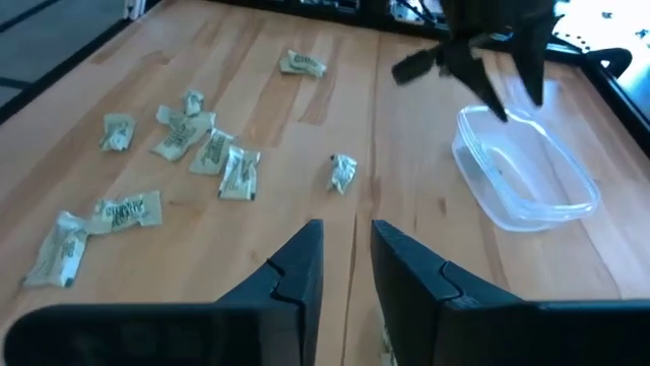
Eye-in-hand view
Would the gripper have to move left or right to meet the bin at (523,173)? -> right
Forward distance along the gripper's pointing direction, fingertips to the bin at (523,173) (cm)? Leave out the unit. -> 24.9
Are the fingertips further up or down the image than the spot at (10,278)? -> up
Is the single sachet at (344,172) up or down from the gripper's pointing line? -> down
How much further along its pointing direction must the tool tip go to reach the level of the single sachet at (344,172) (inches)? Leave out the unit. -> 8.3
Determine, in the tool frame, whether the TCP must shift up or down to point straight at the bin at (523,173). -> down
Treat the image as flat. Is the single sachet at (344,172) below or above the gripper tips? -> above
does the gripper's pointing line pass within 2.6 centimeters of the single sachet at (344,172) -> no
